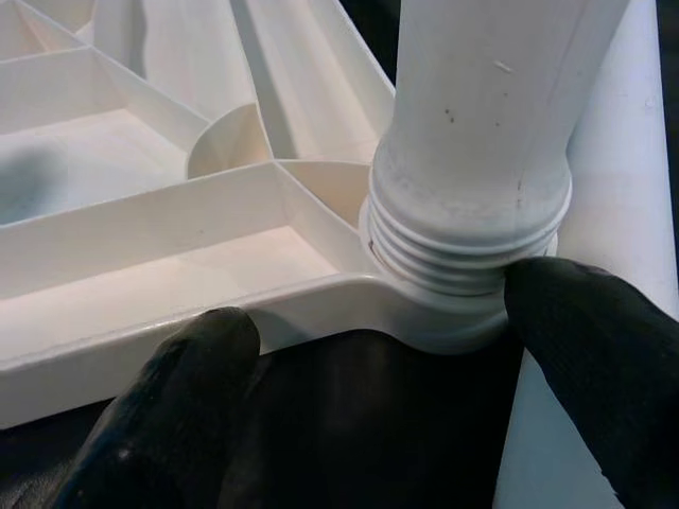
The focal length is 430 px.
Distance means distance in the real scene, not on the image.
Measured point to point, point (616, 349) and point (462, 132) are 4.3 cm apart.
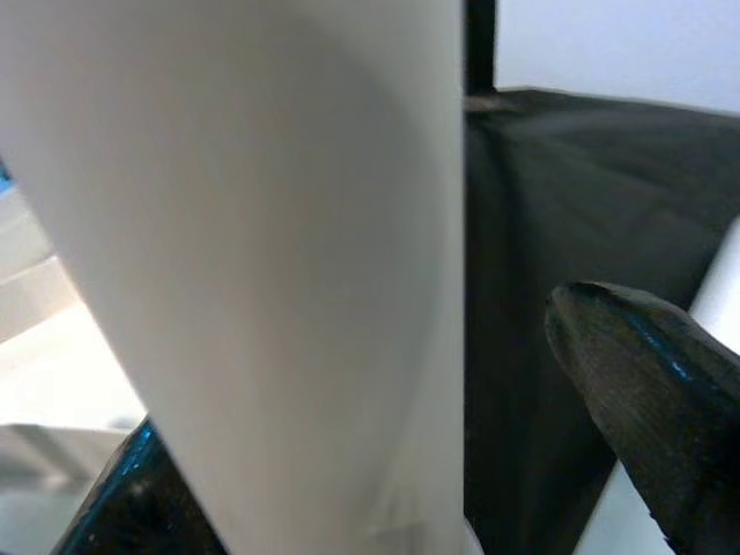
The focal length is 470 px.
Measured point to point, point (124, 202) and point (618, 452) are 9.3 cm apart.
